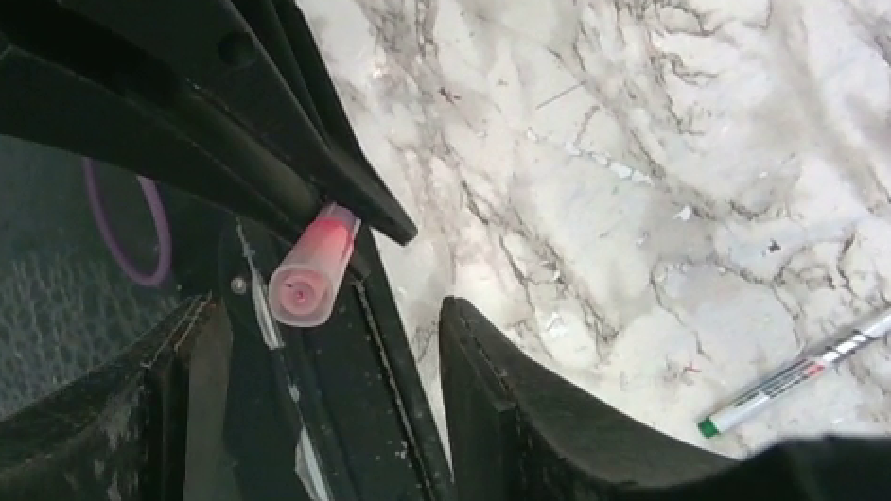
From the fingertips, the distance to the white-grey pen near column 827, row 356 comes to 33 cm.
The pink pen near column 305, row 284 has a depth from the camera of 15 cm.
